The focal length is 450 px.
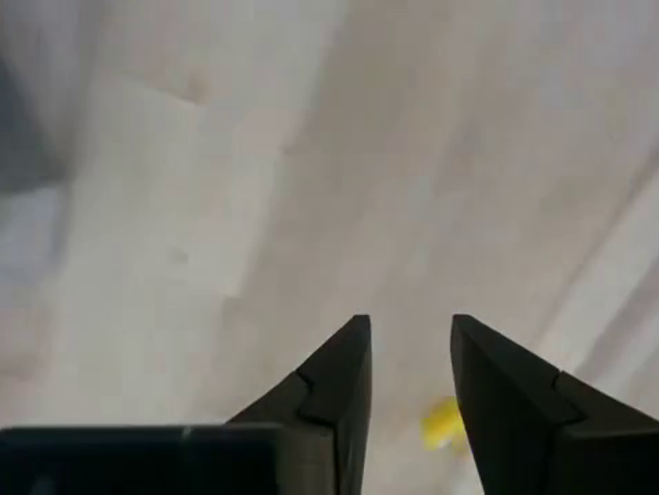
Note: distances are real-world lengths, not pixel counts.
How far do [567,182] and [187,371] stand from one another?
0.262m

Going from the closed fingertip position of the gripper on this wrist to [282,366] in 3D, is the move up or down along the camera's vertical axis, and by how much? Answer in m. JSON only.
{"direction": "down", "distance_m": 0.058}

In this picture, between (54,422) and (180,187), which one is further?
(54,422)

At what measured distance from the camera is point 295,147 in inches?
9.08

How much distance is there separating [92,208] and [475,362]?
0.224m

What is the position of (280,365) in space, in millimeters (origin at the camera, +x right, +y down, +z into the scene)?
(-31, 77, 296)

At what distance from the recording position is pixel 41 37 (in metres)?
0.206

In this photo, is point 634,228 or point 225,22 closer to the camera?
point 225,22

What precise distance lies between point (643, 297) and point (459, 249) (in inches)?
5.55

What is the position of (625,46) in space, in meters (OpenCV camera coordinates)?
(0.149, -0.102, 0.211)

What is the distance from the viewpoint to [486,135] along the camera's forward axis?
0.754 ft

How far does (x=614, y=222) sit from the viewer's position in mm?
256

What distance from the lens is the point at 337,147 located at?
0.758ft

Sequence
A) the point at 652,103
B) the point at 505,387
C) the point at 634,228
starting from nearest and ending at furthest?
the point at 505,387, the point at 652,103, the point at 634,228

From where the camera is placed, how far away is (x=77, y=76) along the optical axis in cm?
21.3

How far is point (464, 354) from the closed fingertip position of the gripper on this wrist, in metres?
0.020

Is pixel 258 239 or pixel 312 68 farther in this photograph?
pixel 258 239

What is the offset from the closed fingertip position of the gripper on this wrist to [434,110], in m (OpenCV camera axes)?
(0.034, -0.090, 0.116)

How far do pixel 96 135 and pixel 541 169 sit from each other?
0.762ft

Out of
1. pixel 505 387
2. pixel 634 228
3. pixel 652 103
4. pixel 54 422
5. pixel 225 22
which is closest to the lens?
pixel 505 387

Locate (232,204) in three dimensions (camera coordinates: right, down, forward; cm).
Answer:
(-5.1, -2.3, 24.4)

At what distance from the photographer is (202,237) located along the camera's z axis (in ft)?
0.827

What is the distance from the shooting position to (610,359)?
30.7 cm

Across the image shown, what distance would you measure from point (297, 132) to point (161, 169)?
0.072 meters

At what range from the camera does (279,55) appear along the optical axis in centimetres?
21.1

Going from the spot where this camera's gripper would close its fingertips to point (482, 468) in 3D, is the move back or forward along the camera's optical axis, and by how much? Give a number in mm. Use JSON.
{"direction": "back", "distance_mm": 28}

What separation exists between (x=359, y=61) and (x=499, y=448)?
0.612 ft
